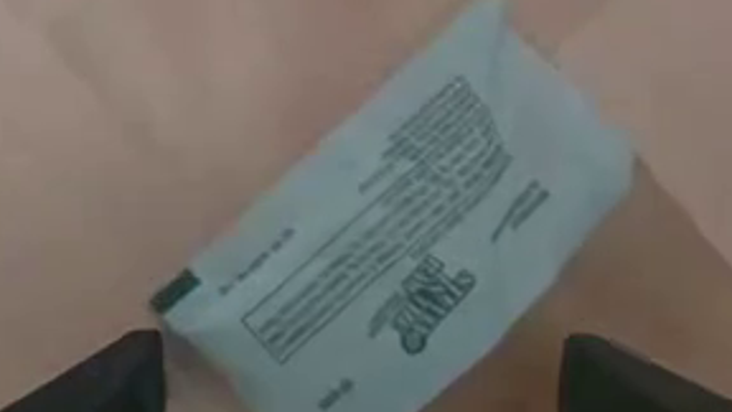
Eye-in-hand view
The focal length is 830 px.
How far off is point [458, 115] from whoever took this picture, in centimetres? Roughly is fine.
About 11 centimetres.
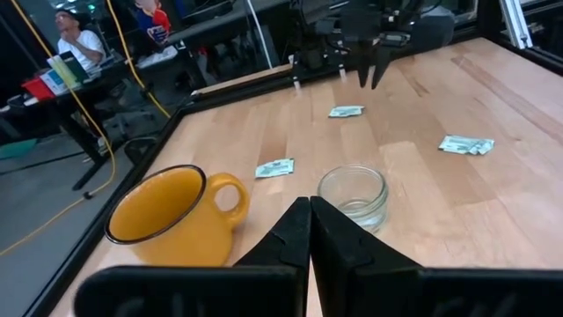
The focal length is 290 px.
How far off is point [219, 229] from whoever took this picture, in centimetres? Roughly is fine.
About 32 centimetres.
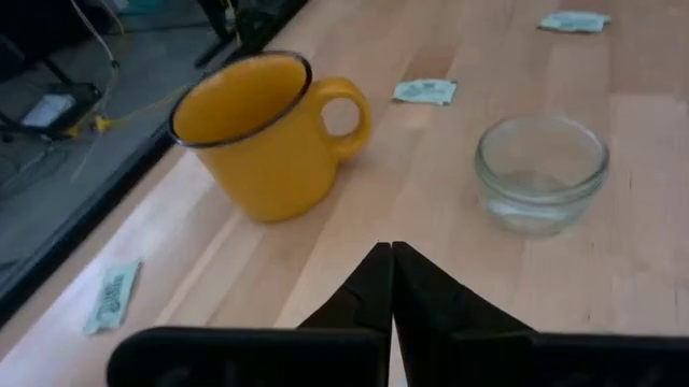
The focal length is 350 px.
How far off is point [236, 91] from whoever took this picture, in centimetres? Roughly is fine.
About 29 centimetres.
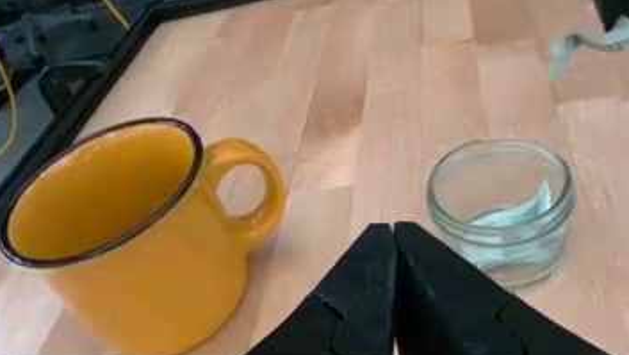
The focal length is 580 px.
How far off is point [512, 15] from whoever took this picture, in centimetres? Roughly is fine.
About 52 centimetres.
